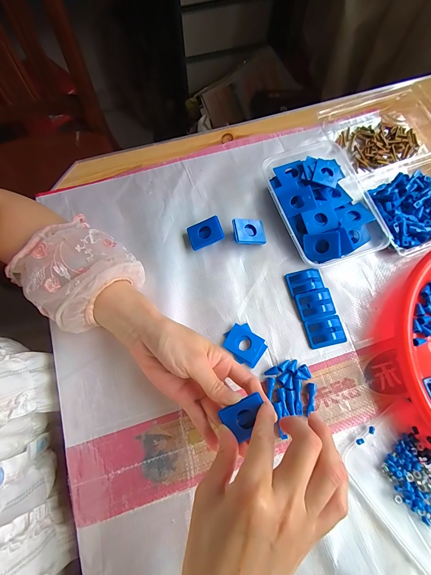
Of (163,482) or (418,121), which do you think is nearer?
(163,482)

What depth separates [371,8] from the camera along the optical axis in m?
0.607

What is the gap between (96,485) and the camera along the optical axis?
0.936 feet

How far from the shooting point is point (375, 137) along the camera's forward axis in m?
0.417

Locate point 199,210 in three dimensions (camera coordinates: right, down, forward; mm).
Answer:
(-22, -108, 387)

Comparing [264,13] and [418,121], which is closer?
[418,121]

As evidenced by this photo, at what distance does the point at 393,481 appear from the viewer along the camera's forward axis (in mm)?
286

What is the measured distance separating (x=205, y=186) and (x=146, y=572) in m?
0.441

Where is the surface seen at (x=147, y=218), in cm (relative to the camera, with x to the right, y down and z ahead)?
(-9.2, -9.4, 37.6)

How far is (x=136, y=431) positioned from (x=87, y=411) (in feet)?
0.196

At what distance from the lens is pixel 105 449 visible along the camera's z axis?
296 mm

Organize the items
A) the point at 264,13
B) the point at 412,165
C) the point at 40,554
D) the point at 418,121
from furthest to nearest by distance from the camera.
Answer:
the point at 264,13 → the point at 418,121 → the point at 412,165 → the point at 40,554

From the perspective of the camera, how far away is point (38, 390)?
31.8cm

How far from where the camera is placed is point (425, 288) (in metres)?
0.341

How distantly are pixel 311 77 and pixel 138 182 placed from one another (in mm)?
972

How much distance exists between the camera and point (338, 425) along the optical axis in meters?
0.304

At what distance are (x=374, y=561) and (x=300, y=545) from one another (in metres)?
0.160

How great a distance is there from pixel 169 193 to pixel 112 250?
133mm

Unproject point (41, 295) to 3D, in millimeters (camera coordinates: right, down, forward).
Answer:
(-175, 8, 278)

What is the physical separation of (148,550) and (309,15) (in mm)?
1327

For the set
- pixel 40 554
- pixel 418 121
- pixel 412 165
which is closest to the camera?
pixel 40 554

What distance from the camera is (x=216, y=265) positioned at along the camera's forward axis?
0.363m

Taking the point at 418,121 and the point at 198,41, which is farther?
the point at 198,41
